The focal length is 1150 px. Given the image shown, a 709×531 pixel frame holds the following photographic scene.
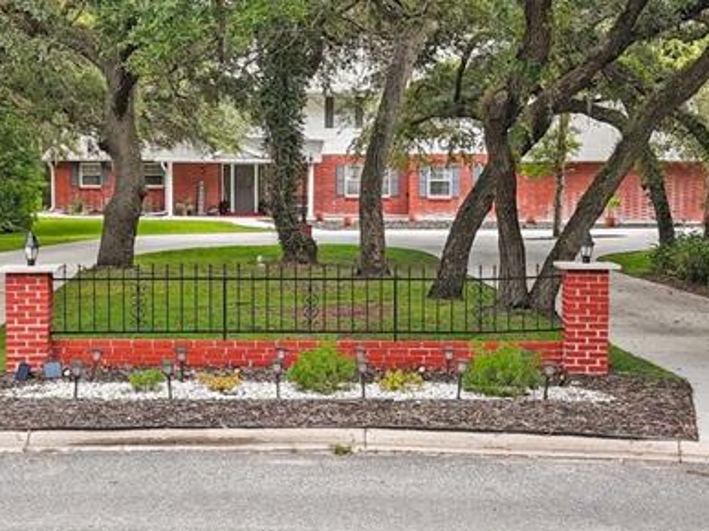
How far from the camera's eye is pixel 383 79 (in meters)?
22.3

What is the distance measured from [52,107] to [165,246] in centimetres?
534

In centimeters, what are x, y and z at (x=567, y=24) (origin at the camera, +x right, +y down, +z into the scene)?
(293, -333, 1608)

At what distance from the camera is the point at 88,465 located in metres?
7.63

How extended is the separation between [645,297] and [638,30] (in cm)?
592

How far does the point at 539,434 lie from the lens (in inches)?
334

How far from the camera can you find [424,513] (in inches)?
261

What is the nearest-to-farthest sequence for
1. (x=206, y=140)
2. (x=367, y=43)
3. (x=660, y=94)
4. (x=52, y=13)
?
1. (x=660, y=94)
2. (x=52, y=13)
3. (x=367, y=43)
4. (x=206, y=140)

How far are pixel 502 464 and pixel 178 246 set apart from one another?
2156 centimetres

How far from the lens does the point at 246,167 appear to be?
49027 millimetres

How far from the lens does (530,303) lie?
13.6 metres

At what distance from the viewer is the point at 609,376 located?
10.6 metres

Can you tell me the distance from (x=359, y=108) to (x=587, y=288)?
15422 millimetres

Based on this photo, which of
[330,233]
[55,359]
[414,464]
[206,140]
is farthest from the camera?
[330,233]

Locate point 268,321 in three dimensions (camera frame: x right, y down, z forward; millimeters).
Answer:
(-912, 586, 12075)

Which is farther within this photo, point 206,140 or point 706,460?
point 206,140

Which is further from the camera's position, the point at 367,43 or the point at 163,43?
the point at 367,43

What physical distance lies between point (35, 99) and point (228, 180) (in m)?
25.0

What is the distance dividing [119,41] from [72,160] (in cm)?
3396

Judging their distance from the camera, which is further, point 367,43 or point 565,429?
point 367,43

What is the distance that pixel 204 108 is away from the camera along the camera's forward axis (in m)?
29.8

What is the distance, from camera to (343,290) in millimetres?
16258

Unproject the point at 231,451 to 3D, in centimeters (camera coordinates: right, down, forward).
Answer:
(-87, 131, 808)
